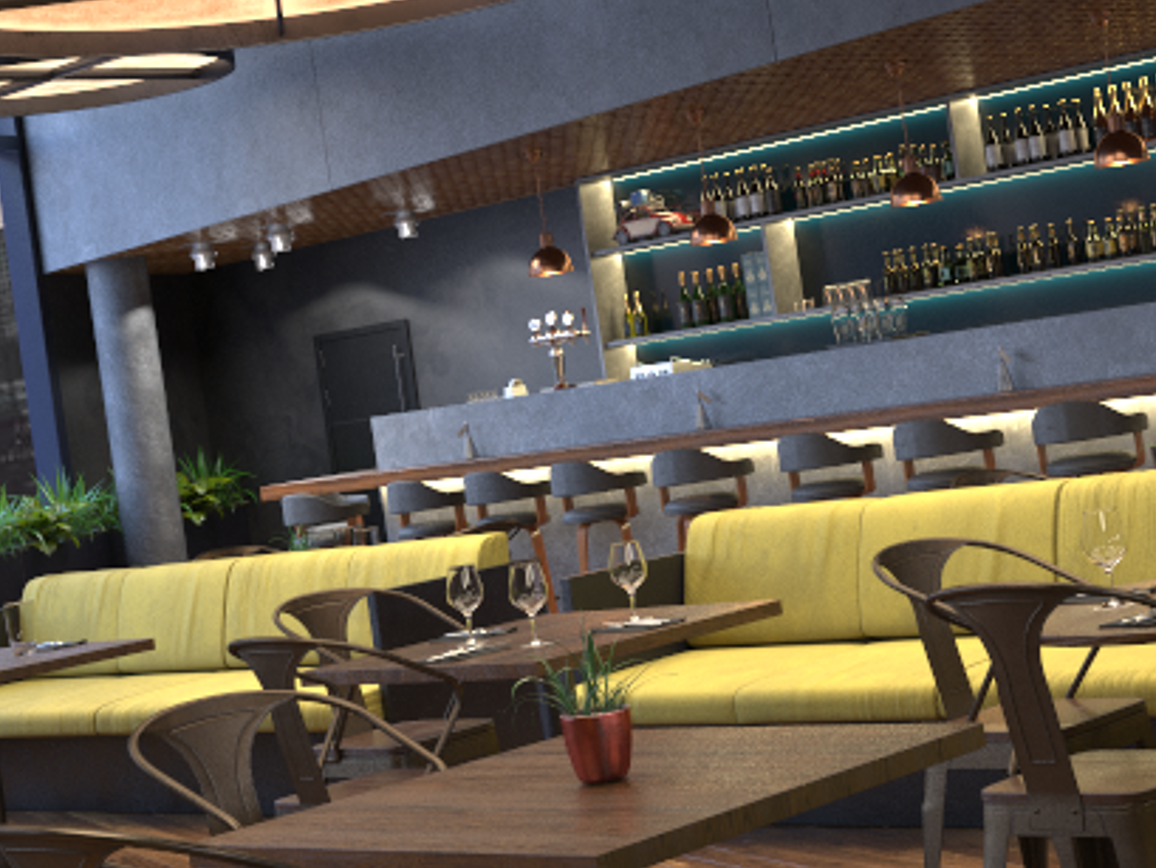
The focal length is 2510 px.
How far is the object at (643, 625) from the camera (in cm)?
637.7
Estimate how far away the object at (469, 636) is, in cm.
675.0
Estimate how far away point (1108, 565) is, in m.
5.268
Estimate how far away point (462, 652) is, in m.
6.287
